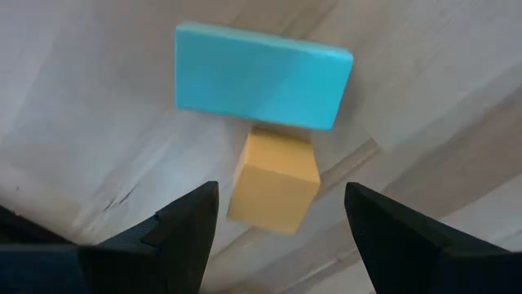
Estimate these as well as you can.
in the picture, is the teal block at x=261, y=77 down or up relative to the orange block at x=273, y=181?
up
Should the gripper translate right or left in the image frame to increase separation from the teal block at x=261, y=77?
right
